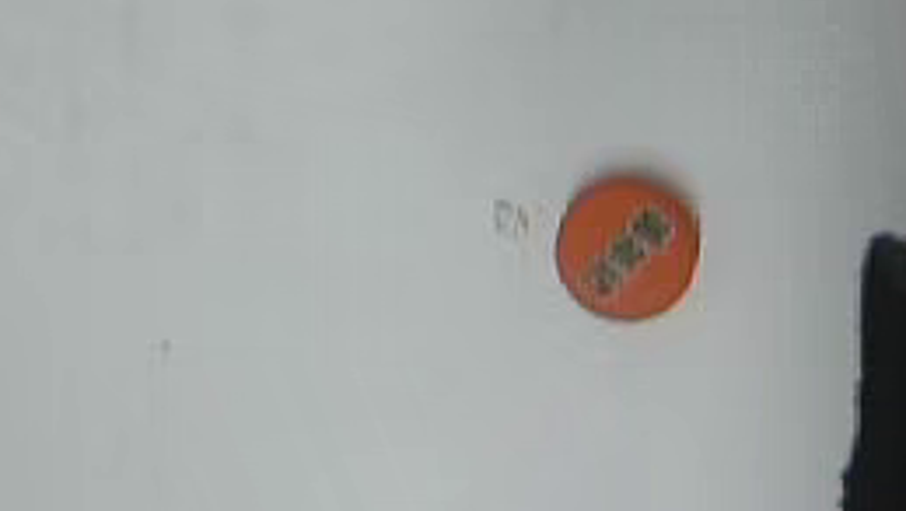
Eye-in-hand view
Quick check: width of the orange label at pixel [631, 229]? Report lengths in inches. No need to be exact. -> 1in
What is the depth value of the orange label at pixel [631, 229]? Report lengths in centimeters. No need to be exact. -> 35cm
